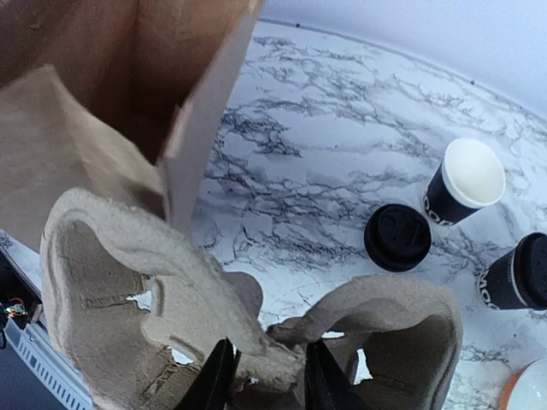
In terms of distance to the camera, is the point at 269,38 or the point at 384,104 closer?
the point at 384,104

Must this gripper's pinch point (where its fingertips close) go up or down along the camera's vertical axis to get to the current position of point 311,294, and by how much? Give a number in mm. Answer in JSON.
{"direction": "down", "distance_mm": 60}

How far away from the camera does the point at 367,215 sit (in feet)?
1.253

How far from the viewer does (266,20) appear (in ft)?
1.992

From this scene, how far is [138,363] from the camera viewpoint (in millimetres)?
117

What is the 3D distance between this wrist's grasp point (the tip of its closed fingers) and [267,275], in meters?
0.271

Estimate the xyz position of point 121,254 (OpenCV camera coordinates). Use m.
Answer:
(-0.041, 0.015, 0.076)

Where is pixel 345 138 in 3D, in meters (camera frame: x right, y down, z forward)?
(0.122, -0.098, 0.435)

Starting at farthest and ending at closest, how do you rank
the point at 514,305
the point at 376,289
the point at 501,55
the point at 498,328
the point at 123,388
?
the point at 501,55
the point at 498,328
the point at 514,305
the point at 123,388
the point at 376,289

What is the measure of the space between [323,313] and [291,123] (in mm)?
413

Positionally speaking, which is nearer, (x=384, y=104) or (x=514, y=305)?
(x=514, y=305)

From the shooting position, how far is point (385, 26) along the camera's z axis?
503mm

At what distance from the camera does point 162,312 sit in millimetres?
119

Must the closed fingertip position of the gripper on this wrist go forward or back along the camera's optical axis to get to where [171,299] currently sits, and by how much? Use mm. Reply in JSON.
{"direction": "forward", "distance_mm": 22}

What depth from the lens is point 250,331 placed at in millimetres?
69

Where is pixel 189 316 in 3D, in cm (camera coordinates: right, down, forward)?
(-3.2, 4.7, 11.4)

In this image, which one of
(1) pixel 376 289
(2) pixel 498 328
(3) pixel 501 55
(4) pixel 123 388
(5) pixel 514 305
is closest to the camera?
(1) pixel 376 289

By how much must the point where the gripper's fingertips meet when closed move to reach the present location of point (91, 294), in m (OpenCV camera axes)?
(-0.075, -0.013, 0.012)

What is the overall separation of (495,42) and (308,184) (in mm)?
476

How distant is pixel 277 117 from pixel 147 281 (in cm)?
39.2

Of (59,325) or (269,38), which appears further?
(269,38)

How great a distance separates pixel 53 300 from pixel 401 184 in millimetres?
418

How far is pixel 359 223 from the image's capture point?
1.242ft

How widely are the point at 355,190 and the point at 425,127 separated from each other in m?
0.179

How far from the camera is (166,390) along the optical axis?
4.39 inches

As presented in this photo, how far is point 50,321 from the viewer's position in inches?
3.76

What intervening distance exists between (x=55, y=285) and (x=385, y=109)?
0.496 m
